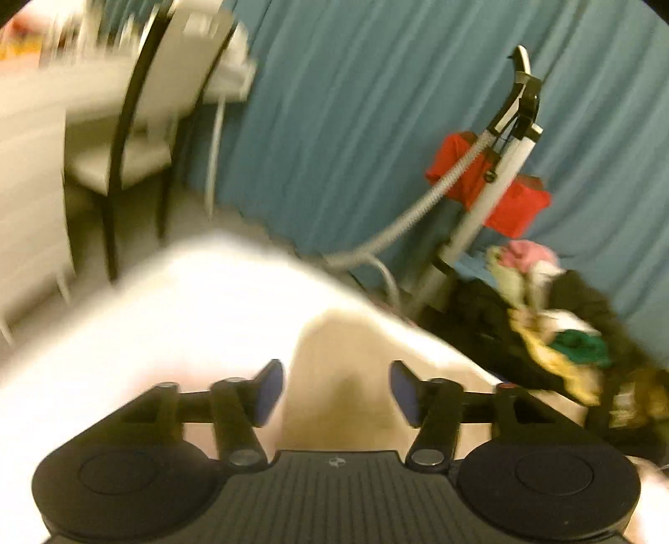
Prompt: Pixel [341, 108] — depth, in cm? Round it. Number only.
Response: 109

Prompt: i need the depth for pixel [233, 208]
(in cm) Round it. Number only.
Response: 146

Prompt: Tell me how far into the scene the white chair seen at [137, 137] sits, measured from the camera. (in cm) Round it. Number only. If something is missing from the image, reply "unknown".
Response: 87

